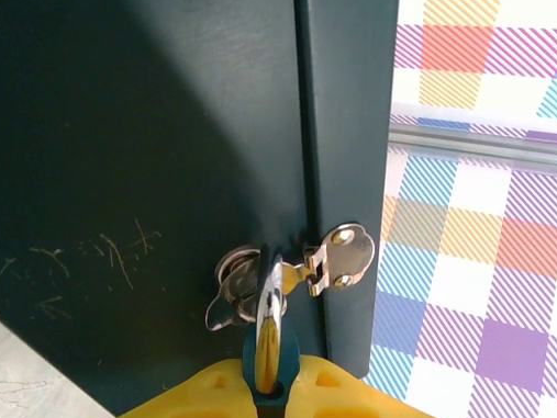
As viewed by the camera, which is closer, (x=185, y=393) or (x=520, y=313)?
(x=185, y=393)

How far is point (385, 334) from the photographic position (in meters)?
0.70

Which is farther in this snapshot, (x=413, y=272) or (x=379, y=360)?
(x=413, y=272)

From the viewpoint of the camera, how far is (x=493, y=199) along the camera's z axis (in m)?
0.74

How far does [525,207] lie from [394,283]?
9.84 inches

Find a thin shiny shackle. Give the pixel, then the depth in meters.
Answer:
(269, 327), 0.070 meters

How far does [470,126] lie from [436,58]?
0.18m

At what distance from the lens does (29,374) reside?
18.7cm

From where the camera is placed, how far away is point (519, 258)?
69.4 centimetres

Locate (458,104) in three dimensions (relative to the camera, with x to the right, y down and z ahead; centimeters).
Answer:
(29.3, -17.0, 71.3)

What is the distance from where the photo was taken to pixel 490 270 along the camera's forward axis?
0.70m

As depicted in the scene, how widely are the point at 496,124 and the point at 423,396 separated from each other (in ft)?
1.50

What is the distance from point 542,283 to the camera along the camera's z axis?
2.201ft

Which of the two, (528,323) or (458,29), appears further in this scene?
(528,323)

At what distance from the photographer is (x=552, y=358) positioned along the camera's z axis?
2.053 feet

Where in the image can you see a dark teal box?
[120,124]

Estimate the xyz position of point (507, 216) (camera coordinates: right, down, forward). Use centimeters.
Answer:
(38.1, 1.3, 72.5)

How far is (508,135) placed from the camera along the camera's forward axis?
0.74m

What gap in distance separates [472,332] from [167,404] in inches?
27.40
